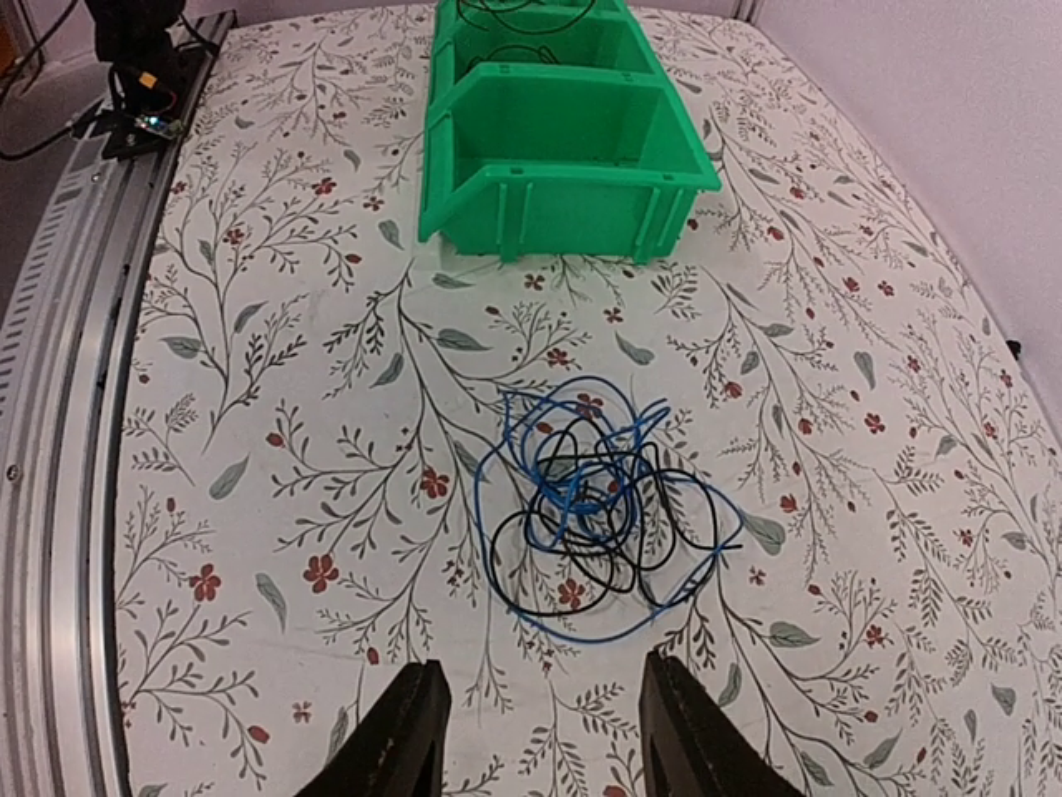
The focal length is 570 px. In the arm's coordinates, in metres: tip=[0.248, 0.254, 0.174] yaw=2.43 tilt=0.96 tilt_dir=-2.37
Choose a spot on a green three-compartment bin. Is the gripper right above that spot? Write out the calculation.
Green three-compartment bin: at (566, 150)
Going straight down, the gripper lands at: (495, 687)
Error right in the picture ~ 0.047 m
Error up in the picture ~ 0.363 m
Picture right, in the arm's axes = (cos(yaw), sin(yaw)) = (cos(2.43), sin(2.43)) = (-0.757, 0.653)
Picture up, in the arm's axes = (-sin(yaw), cos(yaw)) = (-0.653, -0.757)
Move = error right * picture right + error up * picture up = 0.047 * (-0.757, 0.653) + 0.363 * (-0.653, -0.757) = (-0.273, -0.244) m
Target = tip + move = (0.248, 0.254) + (-0.273, -0.244) = (-0.025, 0.010) m
Distance to move = sqrt((-0.273)**2 + (-0.244)**2) = 0.366 m
Lined up (within 0.02 m)? 0.366 >= 0.02, so no
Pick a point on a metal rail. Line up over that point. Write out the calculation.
Metal rail: at (68, 331)
Going straight down, the gripper lands at: (495, 687)
Error right in the picture ~ -0.301 m
Error up in the picture ~ 0.190 m
Picture right, in the arm's axes = (cos(yaw), sin(yaw)) = (cos(2.43), sin(2.43)) = (-0.757, 0.653)
Picture up, in the arm's axes = (-sin(yaw), cos(yaw)) = (-0.653, -0.757)
Move = error right * picture right + error up * picture up = -0.301 * (-0.757, 0.653) + 0.190 * (-0.653, -0.757) = (0.104, -0.340) m
Target = tip + move = (0.248, 0.254) + (0.104, -0.340) = (0.352, -0.086) m
Distance to move = sqrt(0.104**2 + (-0.340)**2) = 0.356 m
Lined up to begin with (within 0.02 m)? 0.356 >= 0.02, so no
